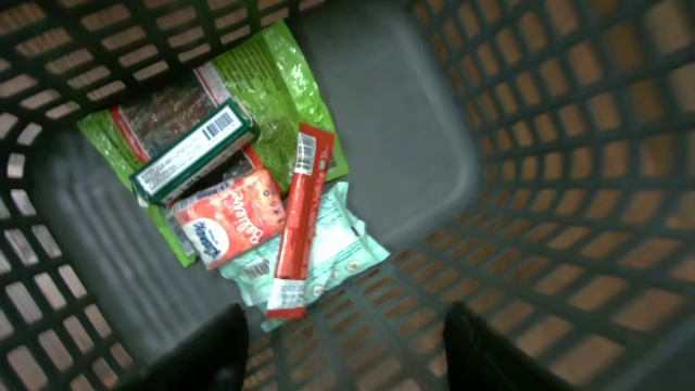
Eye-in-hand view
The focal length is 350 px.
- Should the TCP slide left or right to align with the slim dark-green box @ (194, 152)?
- left
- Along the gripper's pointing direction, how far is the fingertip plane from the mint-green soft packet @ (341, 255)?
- 17cm
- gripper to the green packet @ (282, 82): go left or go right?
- left
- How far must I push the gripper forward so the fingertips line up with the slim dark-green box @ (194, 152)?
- 17cm
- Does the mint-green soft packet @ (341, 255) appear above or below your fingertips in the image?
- above
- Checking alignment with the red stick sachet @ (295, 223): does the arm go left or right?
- left
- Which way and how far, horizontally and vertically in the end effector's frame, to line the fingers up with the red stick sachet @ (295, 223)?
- left: 4cm, down: 7cm
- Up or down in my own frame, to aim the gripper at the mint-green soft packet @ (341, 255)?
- down
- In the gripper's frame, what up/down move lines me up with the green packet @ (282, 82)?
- up: 3cm
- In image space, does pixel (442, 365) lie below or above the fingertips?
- below
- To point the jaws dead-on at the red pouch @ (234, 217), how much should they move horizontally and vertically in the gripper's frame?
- left: 8cm, down: 6cm
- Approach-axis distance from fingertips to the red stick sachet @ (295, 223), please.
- 17cm
